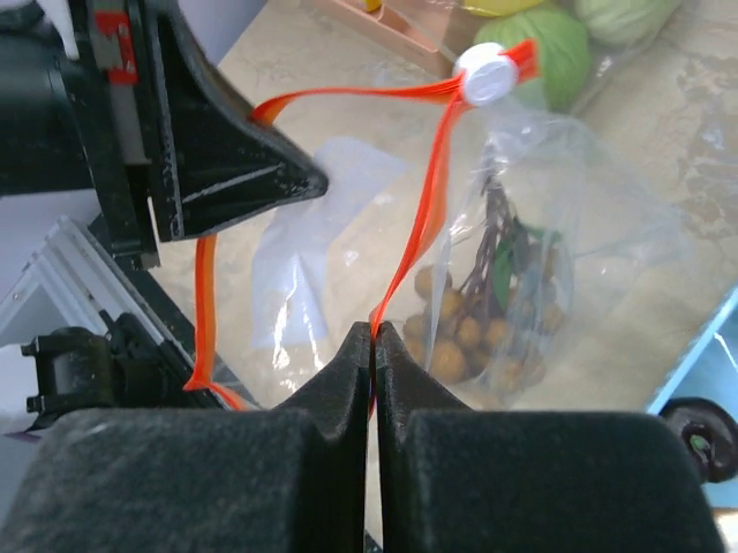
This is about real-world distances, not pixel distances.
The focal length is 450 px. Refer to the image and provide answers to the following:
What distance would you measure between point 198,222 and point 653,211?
1.207 ft

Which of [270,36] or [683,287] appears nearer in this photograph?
[683,287]

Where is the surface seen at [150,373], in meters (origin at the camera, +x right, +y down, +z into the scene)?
(-0.245, 0.099, 0.487)

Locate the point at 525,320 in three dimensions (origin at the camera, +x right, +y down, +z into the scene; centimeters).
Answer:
(12.9, 3.3, 39.3)

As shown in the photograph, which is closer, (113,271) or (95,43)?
(95,43)

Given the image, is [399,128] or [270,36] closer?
[399,128]

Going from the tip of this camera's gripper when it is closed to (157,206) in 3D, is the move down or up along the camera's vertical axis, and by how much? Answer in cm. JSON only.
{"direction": "up", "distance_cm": 4.6}

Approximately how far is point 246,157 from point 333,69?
387 mm

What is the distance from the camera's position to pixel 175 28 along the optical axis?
13.7cm

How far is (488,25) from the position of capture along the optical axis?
0.387 m

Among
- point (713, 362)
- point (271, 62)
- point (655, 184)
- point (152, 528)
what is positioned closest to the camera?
point (152, 528)

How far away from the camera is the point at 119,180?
0.152 metres

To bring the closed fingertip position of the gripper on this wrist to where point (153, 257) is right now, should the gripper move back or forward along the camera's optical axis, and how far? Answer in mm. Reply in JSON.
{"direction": "forward", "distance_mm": 28}

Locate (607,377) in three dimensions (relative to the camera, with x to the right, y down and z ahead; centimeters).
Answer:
(19.0, 7.8, 37.1)

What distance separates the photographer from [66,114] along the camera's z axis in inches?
5.55

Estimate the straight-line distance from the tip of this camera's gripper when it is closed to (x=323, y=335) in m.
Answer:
0.321

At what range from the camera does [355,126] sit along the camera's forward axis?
0.504 metres

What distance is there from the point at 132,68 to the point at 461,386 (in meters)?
0.339

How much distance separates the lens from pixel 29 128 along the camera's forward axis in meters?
0.139

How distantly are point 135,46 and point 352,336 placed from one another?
10.3 centimetres

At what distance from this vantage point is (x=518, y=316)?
393 mm

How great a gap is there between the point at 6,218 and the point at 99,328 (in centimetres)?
18.6

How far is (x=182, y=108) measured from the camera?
6.55 inches

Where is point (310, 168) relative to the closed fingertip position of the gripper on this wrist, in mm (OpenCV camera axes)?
(-31, -71, 71)

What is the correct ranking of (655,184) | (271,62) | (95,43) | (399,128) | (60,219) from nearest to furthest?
(95,43) → (655,184) → (399,128) → (271,62) → (60,219)

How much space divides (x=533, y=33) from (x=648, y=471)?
1.339 feet

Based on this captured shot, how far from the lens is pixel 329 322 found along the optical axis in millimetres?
465
